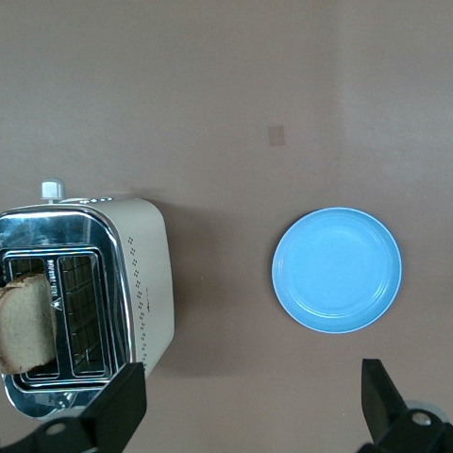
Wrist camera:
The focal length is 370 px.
1. Would a 0.1 m gap between the fingers be too small for the blue plate seen at [336, 263]?
yes
2. Direction check: does moving the blue plate seen at [336, 263] to the bread slice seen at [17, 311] mean going left or right in the image?
left
3. The bread slice stays where it is. Does the toaster need to be moved left or right to reach it?
left
4. If the toaster is the reference, is the blue plate seen at [336, 263] farther from the camera or closer?
farther
